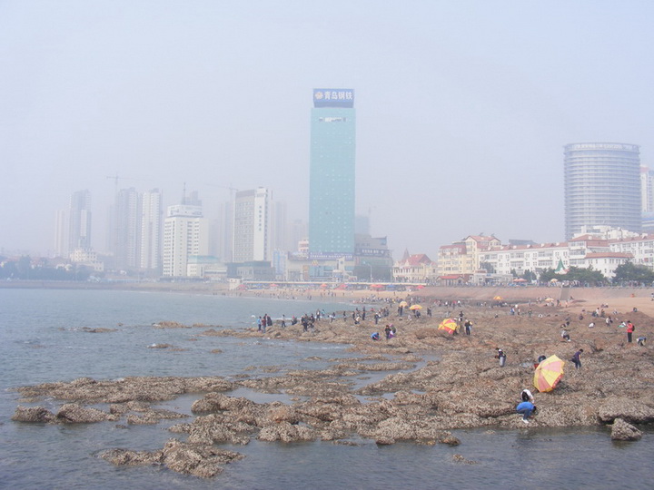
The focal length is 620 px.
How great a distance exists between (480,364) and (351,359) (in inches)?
343

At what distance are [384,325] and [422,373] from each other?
104 feet

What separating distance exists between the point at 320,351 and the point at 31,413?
2318cm

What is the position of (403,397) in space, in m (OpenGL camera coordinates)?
(2.80, -5.59, -22.50)

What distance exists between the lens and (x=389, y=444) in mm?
17359

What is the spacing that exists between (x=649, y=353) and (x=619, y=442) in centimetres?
1811

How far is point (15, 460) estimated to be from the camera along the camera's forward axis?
1639 cm

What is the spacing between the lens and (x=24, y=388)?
2583 centimetres

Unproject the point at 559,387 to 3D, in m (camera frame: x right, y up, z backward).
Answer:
(8.92, -5.44, -23.59)

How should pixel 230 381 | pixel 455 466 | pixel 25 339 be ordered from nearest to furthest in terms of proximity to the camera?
pixel 455 466, pixel 230 381, pixel 25 339

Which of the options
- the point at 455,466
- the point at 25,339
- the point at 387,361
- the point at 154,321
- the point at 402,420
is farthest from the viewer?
the point at 154,321

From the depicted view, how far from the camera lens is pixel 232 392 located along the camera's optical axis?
2558cm

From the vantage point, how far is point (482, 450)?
17062mm

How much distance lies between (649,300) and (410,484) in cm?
7314

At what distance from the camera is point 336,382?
27.5 metres

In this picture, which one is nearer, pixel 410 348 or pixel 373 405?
pixel 373 405

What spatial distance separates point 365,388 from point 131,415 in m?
9.47

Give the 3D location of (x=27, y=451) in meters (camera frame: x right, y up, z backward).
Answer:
(-8.35, -5.77, -17.20)

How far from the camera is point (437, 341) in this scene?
43.7m

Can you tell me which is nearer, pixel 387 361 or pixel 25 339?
pixel 387 361

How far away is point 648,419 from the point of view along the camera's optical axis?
19.2 metres

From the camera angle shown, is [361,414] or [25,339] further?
[25,339]

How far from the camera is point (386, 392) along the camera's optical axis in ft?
81.7
